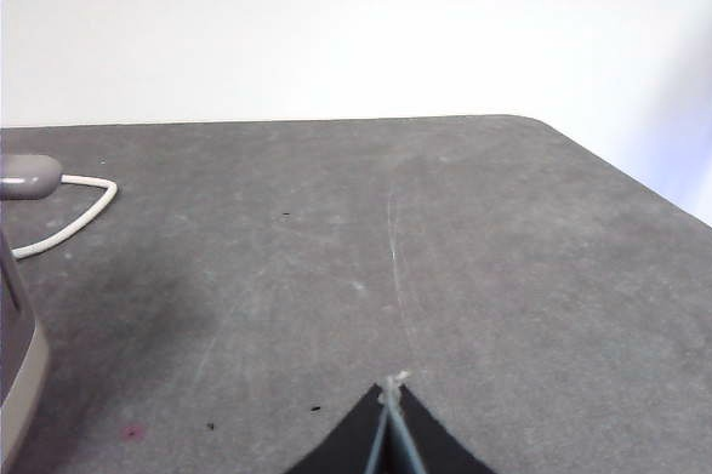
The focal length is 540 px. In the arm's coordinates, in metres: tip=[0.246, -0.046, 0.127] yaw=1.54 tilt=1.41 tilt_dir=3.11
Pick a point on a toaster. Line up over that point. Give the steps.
Toaster: at (15, 352)
Going straight down, the gripper lands: below the image
Error right in the image ≈ -0.166 m
Error up in the image ≈ 0.092 m
Image right, in the arm's axes = (cos(yaw), sin(yaw)) = (cos(1.54), sin(1.54)) = (0.031, 1.000)
Image up, in the arm's axes = (-sin(yaw), cos(yaw)) = (-1.000, 0.031)
Move = error right × image right + error up × image up = -0.166 × (0.031, 1.000) + 0.092 × (-1.000, 0.031) = (-0.097, -0.163) m
Goal = tip + move = (0.246, -0.046) + (-0.097, -0.163) = (0.149, -0.209) m
Length of the move = √((-0.097)² + (-0.163)²) = 0.190 m
Already lined up (within 0.02 m)? 0.190 ≥ 0.02, so no
